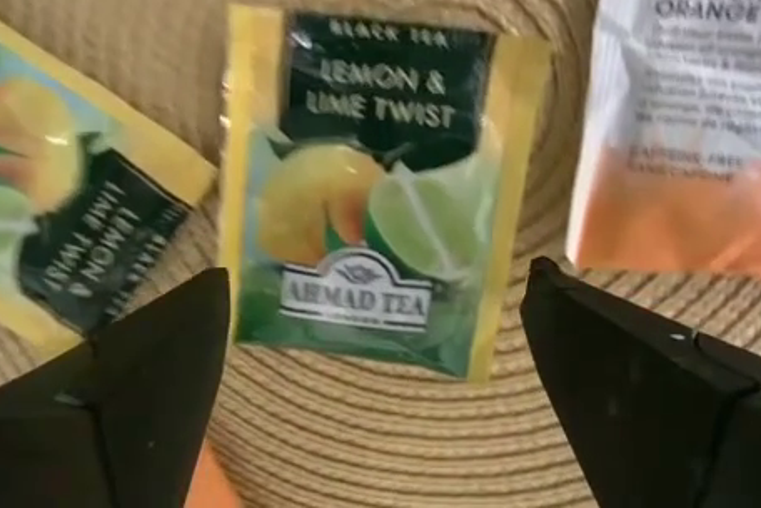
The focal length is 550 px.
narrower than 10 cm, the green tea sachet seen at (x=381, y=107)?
yes
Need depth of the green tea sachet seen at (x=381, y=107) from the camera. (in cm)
11.8
